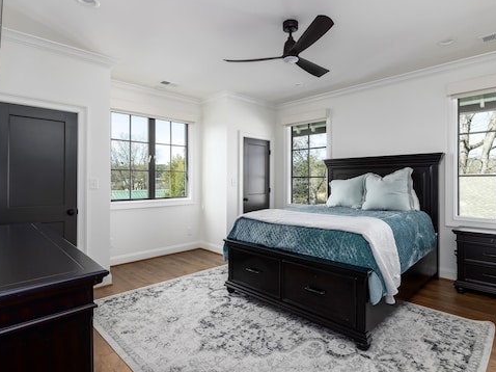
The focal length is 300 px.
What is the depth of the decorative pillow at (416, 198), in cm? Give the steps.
Opposite edges: (413, 188), (417, 210)
True span ≈ 27.5 cm
Apparent span = √((417 - 413)² + (210 - 188)²) = 22 px
Depth = focal length × true span / apparent span = 300 × 27.5 / 22 = 375.0 cm
